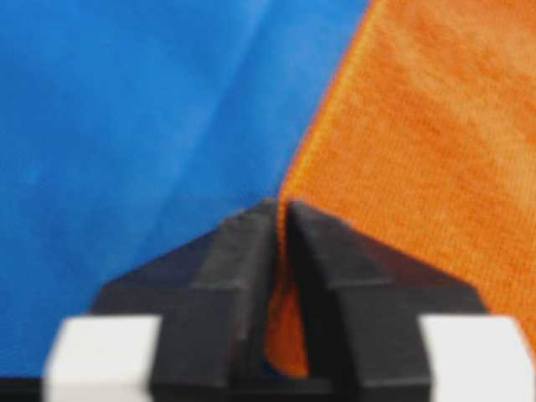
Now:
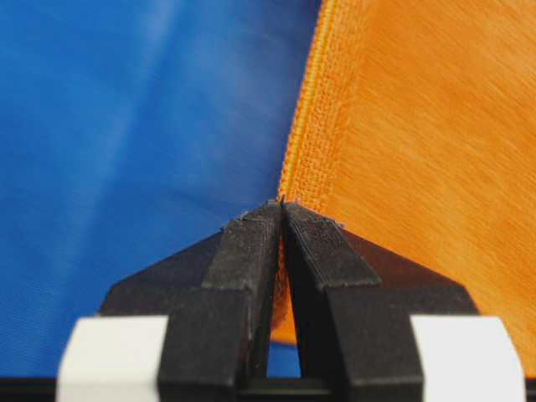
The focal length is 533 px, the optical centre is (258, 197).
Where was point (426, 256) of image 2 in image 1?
out of view
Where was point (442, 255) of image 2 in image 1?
out of view
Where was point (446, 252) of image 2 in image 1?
out of view
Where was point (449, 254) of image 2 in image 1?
out of view
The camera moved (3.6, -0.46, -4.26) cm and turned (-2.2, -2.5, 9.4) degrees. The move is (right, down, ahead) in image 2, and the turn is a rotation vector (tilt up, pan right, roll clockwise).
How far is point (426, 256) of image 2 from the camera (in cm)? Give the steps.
In image 1: out of view, so can't triangulate
Depth by eye ≈ 19.2 cm
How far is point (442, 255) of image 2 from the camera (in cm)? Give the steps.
In image 1: out of view, so can't triangulate
Depth by eye ≈ 19.2 cm
